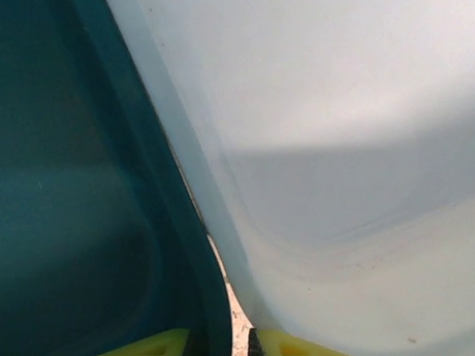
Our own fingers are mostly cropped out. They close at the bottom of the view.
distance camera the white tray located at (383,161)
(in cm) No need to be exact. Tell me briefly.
Roughly 15cm from the viewpoint.
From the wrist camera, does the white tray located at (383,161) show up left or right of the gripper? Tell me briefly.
Right for the white tray located at (383,161).
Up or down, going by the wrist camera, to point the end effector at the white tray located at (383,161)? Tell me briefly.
Up, toward the white tray located at (383,161).
